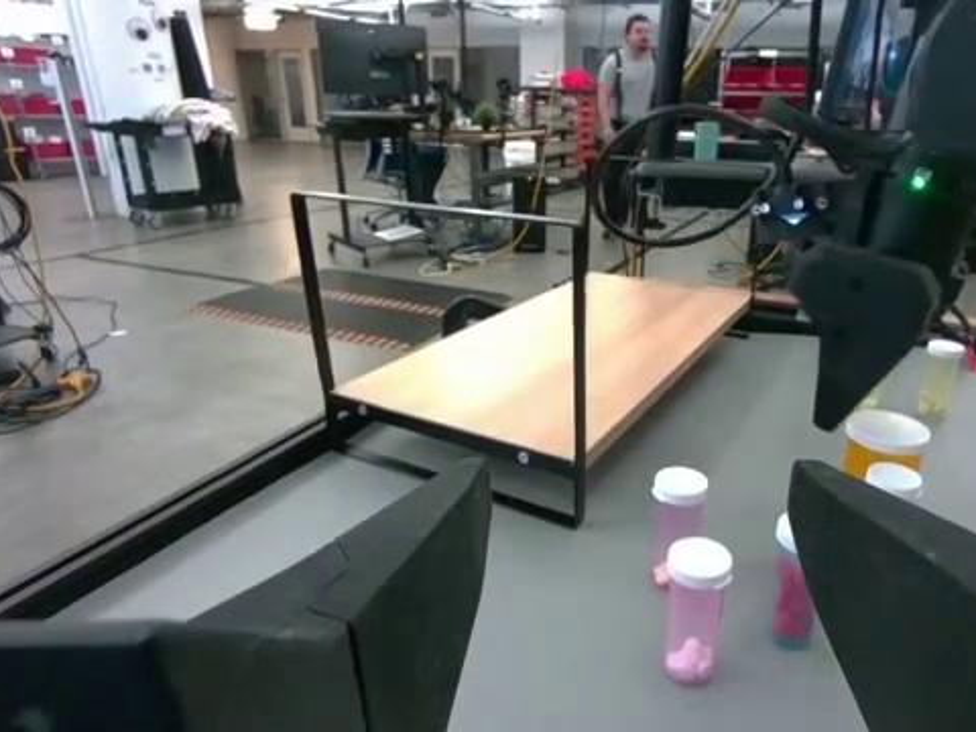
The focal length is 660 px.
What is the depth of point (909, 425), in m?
0.386
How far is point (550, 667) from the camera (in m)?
0.311
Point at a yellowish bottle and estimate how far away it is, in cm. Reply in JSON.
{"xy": [946, 352], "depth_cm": 53.5}
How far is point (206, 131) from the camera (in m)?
3.929
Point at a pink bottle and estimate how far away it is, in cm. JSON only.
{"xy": [696, 556], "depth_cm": 27.8}
